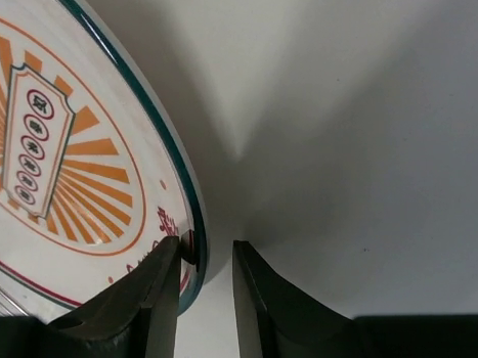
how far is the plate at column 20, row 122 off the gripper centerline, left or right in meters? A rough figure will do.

left: 0.07

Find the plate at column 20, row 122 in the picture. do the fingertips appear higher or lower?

lower

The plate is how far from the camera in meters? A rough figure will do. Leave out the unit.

0.15

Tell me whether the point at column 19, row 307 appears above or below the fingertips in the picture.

below

